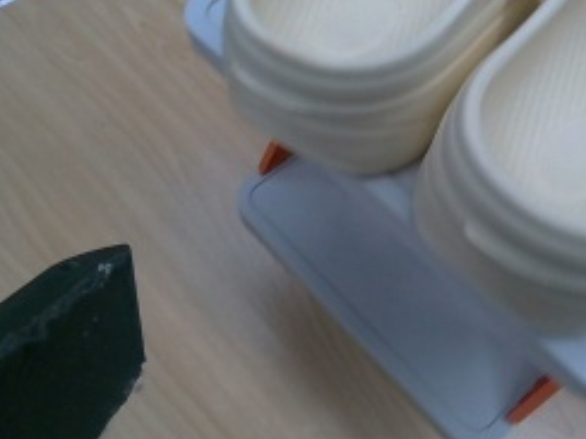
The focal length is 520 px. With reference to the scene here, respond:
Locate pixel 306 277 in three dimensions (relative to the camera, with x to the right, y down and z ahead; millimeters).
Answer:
(10, 39, 352)

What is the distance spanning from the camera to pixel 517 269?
0.165m

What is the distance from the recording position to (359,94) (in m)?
0.192

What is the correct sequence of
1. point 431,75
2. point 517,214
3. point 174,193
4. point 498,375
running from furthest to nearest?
point 174,193 → point 498,375 → point 431,75 → point 517,214

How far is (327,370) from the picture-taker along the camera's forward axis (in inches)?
12.91

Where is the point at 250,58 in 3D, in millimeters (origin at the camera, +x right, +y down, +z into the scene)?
(-15, -61, 204)

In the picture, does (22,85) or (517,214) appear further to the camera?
(22,85)

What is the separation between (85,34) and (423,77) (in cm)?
38.0

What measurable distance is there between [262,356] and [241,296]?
0.143 feet

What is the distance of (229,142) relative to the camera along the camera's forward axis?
0.415m

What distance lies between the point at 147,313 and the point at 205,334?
42 millimetres

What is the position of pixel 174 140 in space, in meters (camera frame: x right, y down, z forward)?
(-0.090, -0.061, 0.419)

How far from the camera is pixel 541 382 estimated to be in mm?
286

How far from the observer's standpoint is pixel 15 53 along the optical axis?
472 millimetres

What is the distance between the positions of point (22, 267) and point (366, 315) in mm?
237

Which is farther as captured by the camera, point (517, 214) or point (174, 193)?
point (174, 193)

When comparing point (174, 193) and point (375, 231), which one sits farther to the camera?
point (174, 193)

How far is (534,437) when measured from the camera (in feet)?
0.982

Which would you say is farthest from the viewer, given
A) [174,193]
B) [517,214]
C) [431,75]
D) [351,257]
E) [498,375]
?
[174,193]

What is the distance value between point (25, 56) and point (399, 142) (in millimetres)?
389

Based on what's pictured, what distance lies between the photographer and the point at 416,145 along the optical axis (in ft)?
0.694

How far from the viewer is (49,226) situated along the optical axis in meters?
0.390

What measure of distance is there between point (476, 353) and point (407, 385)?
49 millimetres
